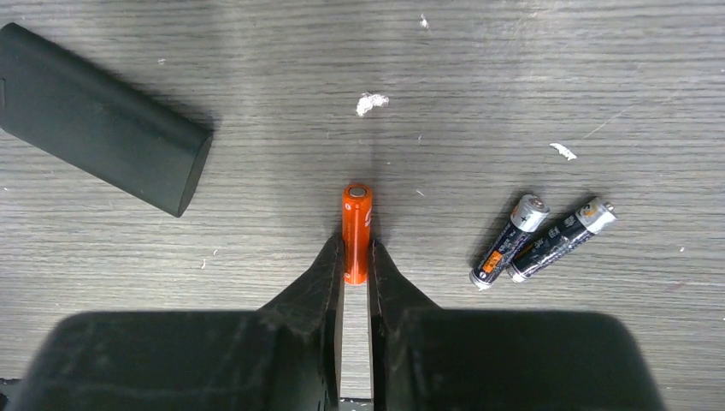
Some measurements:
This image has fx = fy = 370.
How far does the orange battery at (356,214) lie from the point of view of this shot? 127 millimetres
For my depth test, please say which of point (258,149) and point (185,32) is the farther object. Point (258,149)
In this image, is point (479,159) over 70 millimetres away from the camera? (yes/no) Yes
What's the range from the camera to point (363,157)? 125 millimetres
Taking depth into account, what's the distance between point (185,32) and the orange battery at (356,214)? 74 millimetres
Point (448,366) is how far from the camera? 31 millimetres
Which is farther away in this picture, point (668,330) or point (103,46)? Point (668,330)
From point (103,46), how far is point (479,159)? 120 millimetres
